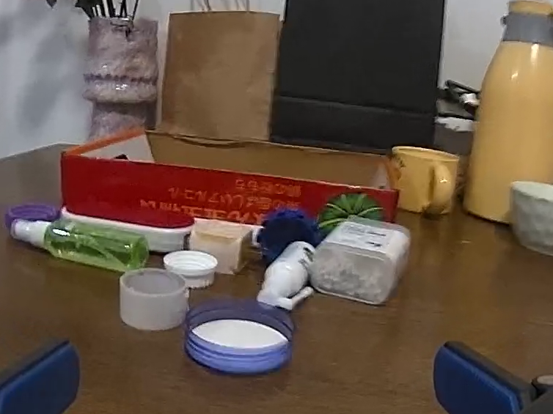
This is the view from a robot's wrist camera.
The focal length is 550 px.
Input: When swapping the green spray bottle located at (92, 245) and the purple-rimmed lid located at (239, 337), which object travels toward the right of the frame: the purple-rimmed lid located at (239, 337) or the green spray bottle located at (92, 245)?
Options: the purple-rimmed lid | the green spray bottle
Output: the green spray bottle
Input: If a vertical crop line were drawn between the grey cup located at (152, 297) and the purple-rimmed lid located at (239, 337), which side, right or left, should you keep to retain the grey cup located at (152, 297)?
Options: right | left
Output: left
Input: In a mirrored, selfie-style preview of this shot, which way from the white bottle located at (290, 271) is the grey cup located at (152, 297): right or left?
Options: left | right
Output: right
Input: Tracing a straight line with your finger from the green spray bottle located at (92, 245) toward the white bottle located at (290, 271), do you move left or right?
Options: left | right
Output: right
